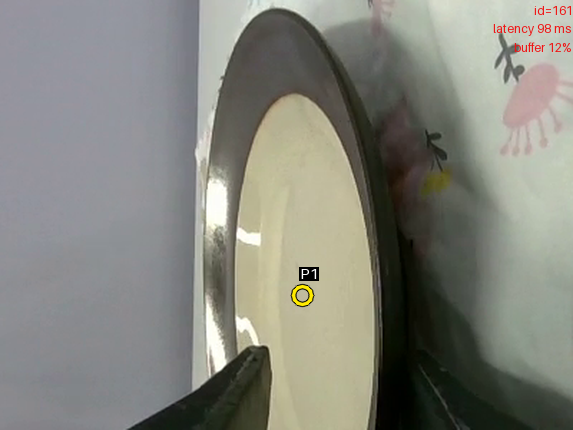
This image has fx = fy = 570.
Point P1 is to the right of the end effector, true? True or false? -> false
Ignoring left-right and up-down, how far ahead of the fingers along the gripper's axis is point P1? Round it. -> 0.07 metres
